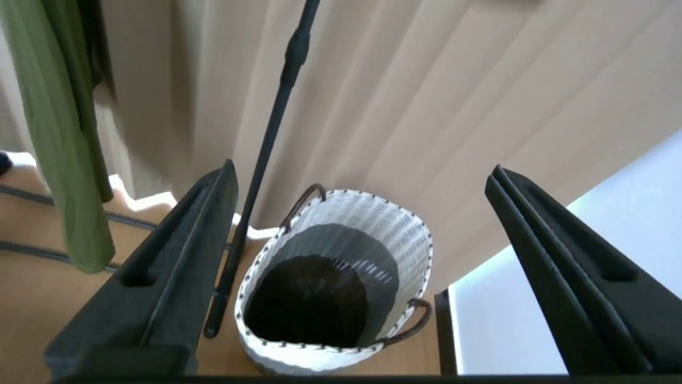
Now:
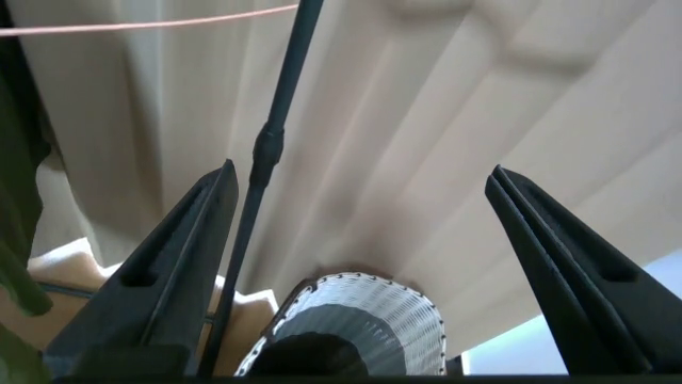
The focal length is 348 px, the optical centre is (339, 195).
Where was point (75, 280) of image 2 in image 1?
[110, 207]
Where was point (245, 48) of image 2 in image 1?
out of view
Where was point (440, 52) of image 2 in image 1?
out of view
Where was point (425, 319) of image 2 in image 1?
[416, 236]
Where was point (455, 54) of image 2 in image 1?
out of view
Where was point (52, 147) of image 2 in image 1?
[103, 74]
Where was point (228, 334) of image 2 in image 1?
[243, 261]
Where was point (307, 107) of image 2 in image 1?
[319, 35]
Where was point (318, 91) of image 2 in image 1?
[328, 20]
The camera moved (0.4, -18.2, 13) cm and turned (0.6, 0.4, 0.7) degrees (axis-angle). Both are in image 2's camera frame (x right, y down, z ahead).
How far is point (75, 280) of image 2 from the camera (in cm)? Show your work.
Same point in image 1: (110, 207)
Lens distortion: small
Without the rotation = (110, 207) rotated by (-0.6, -0.4, -0.7) degrees = (107, 214)
Shift in y = 214 − 280 = -66 px
Pixels from centre = 214 − 195 = 19 px
Depth = (focal length × move down − pixels from centre × move ahead) ÷ shift = (348 × (-18.2) − 19 × 13) ÷ (-66) = (-6333.6 − 247) ÷ (-66) = -6580.6 ÷ (-66) = 99.7 cm
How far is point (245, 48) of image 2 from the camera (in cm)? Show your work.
Same point in image 1: out of view, so can't triangulate
Depth ≈ 54.8 cm
